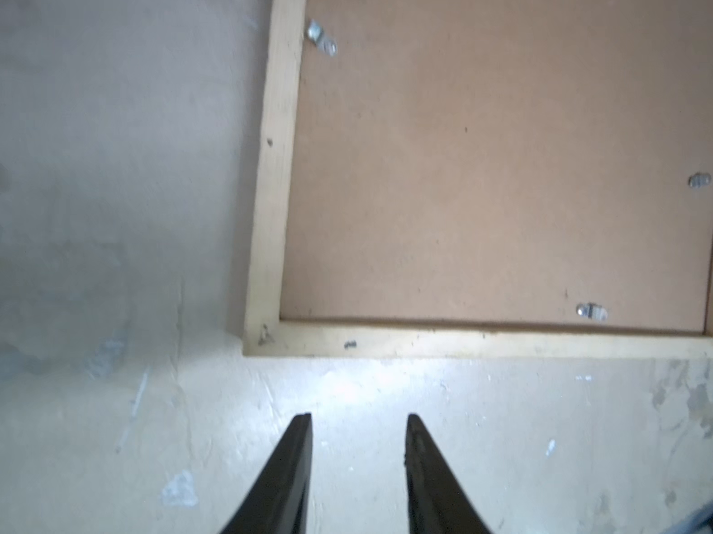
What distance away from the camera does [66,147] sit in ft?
0.424

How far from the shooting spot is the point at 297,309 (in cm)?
15.7

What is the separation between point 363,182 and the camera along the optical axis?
0.161 m

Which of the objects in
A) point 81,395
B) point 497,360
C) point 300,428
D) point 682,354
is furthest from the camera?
point 682,354

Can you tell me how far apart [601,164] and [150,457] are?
30.8 centimetres

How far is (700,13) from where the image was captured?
0.721ft

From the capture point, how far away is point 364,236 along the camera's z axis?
16.3 cm

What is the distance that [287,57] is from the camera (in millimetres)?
143

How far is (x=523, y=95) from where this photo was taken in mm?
184

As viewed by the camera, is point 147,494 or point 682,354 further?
point 682,354

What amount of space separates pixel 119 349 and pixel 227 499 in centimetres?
8.8

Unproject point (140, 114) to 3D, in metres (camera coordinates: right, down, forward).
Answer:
(-0.097, -0.065, 0.135)

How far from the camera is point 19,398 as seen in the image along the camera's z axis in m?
0.131

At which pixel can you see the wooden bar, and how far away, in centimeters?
(456, 341), 17.6 centimeters

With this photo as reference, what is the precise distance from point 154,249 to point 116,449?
8.9 centimetres

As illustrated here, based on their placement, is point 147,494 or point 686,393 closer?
point 147,494

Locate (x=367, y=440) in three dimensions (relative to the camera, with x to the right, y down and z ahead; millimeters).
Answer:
(6, 91, 173)

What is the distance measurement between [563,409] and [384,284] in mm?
160
